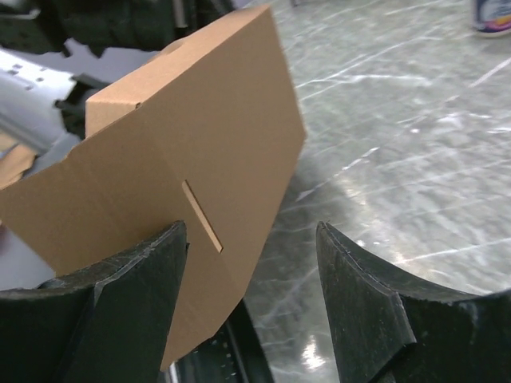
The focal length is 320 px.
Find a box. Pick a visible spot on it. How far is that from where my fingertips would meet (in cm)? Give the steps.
Where the fingertips would meet: pixel (250, 228), depth ≈ 14.9 cm
Box: pixel (196, 137), depth ≈ 16.3 cm
Ahead = object depth - fingertip depth = 16.3 - 14.9 = 1.4 cm
Right of the fingertips ≈ -2.8 cm
Down from the fingertips ≈ -4.5 cm
Total distance = sqrt(ahead^2 + right^2 + down^2) = sqrt(1.4^2 + (-2.8)^2 + (-4.5)^2) = 5.5 cm
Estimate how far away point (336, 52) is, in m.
0.468
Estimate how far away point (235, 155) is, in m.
0.199
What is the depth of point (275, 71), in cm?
25.9
